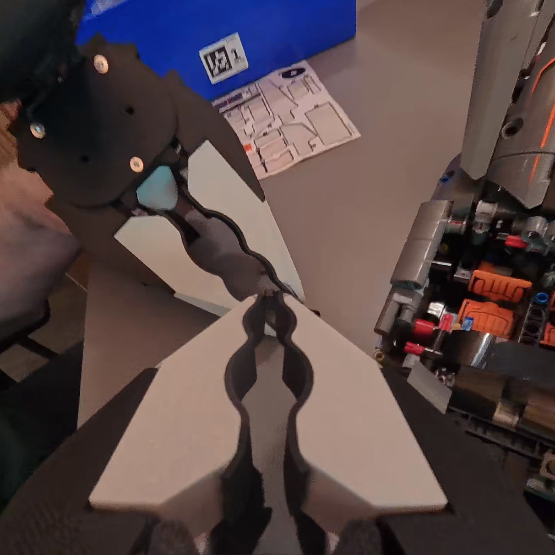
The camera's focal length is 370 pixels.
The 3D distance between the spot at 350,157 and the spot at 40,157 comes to 8 in.
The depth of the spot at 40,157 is 7 in.
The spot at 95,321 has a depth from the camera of 11 in.
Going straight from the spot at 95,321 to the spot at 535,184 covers 11 in.
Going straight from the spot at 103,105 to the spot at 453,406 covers 8 in.
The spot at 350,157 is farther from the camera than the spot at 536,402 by 7 in.
